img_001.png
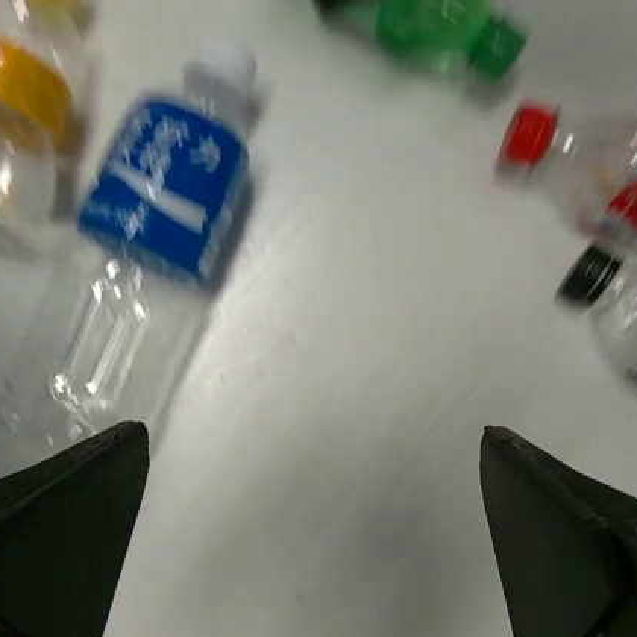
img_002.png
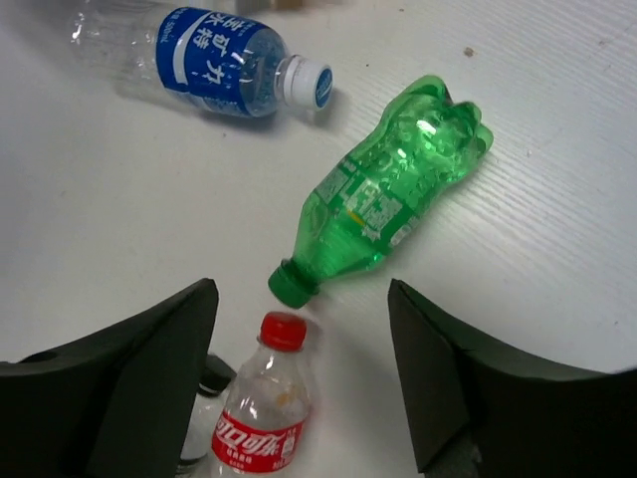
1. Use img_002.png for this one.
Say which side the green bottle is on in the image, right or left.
Right.
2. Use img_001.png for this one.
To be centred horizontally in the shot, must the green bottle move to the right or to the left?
Left.
